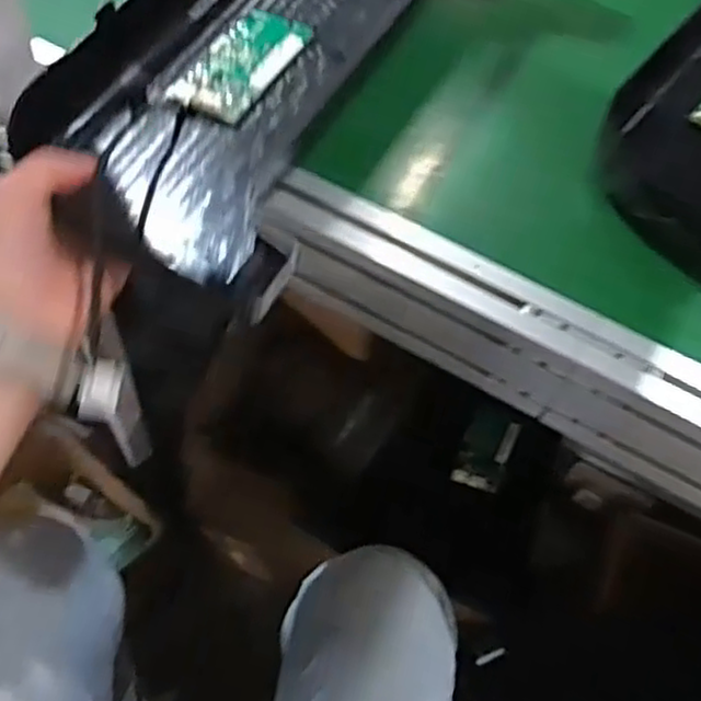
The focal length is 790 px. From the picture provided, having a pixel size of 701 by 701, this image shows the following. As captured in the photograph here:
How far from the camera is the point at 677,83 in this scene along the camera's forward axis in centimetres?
60.1

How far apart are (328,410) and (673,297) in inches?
27.65

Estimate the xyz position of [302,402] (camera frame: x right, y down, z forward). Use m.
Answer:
(-0.069, 0.075, 1.151)

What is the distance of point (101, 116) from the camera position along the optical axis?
0.466 m

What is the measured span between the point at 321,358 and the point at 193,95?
71.8 centimetres

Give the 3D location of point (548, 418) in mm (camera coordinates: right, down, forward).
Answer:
(132, 45, 539)

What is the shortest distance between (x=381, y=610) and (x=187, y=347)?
1.915ft

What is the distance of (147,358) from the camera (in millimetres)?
1079

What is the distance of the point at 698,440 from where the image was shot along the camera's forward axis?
0.469 m

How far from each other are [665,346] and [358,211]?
21.2cm

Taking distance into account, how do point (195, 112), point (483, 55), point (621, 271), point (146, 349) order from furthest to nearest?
point (146, 349) > point (483, 55) > point (621, 271) > point (195, 112)

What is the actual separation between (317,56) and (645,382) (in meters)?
0.288

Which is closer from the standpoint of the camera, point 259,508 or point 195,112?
point 195,112

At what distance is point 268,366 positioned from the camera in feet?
3.768

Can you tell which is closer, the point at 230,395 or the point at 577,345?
the point at 577,345

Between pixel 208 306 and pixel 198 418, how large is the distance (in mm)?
158

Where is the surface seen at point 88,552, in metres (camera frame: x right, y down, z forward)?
(-0.215, 0.165, 0.654)

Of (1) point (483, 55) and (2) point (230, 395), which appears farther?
(2) point (230, 395)

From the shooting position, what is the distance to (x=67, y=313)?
367mm

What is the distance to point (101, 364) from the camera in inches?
12.27

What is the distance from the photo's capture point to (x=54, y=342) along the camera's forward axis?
35.9 cm

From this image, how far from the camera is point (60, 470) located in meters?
1.188

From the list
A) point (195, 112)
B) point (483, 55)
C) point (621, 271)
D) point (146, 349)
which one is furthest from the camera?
point (146, 349)
